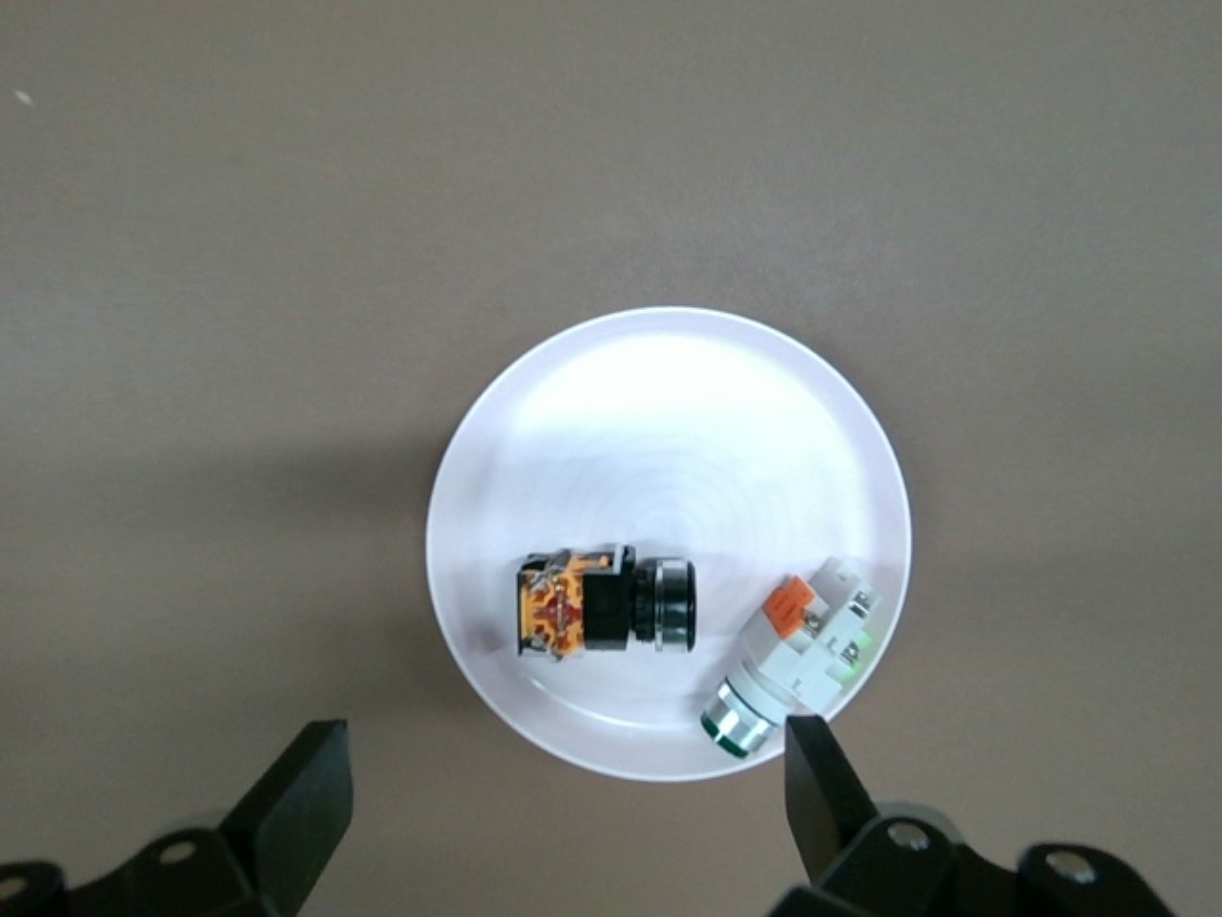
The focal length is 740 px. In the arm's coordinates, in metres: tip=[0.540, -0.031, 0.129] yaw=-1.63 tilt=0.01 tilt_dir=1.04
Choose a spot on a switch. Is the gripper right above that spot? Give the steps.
Switch: pixel (797, 656)
Where the gripper would land: (585, 591)
Gap right in the picture ≈ 0.075 m
Gap up in the picture ≈ -0.023 m
Picture right, in the arm's axes = (cos(yaw), sin(yaw)) = (cos(-1.63), sin(-1.63)) = (-0.059, -0.998)
Picture up, in the arm's axes = (-sin(yaw), cos(yaw)) = (0.998, -0.059)
Move = gap right × picture right + gap up × picture up = 0.075 × (-0.059, -0.998) + (-0.023) × (0.998, -0.059) = (-0.027, -0.073) m
New position = tip + move = (0.540, -0.031) + (-0.027, -0.073) = (0.513, -0.104) m
Distance to move = √((-0.027)² + (-0.073)²) = 0.078 m
Lined up (within 0.02 m)? 0.078 ≥ 0.02, so no
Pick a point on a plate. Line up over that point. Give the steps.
Plate: pixel (667, 438)
Where the gripper would land: (585, 591)
Gap right in the picture ≈ 0.032 m
Gap up in the picture ≈ 0.054 m
Picture right, in the arm's axes = (cos(yaw), sin(yaw)) = (cos(-1.63), sin(-1.63)) = (-0.059, -0.998)
Picture up, in the arm's axes = (-sin(yaw), cos(yaw)) = (0.998, -0.059)
Move = gap right × picture right + gap up × picture up = 0.032 × (-0.059, -0.998) + 0.054 × (0.998, -0.059) = (0.052, -0.035) m
New position = tip + move = (0.540, -0.031) + (0.052, -0.035) = (0.592, -0.066) m
Distance to move = √(0.052² + (-0.035)²) = 0.063 m
Lined up before moving (within 0.02 m)? 0.063 ≥ 0.02, so no
